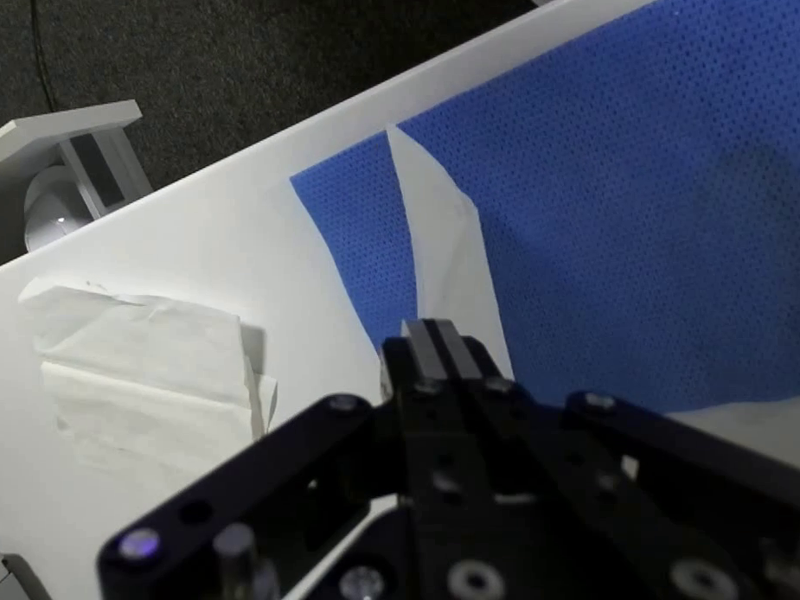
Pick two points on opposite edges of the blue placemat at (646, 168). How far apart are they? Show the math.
Physical size ~ 19.0 cm
Endpoints: (629, 14), (673, 409)
Size in pixels = sqrt((673 - 629)**2 + (409 - 14)**2) = 397 px
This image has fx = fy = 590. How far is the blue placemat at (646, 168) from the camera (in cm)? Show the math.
Distance from the camera = focal length * physical size / size in pixels = 590 * 19.0 / 397 = 28.2 cm
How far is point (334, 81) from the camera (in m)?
1.227
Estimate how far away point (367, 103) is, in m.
0.312
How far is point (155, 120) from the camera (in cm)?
144.6
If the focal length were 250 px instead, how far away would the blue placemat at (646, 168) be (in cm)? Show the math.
Distance from the camera = focal length * physical size / size in pixels = 250 * 19.0 / 397 = 12.0 cm
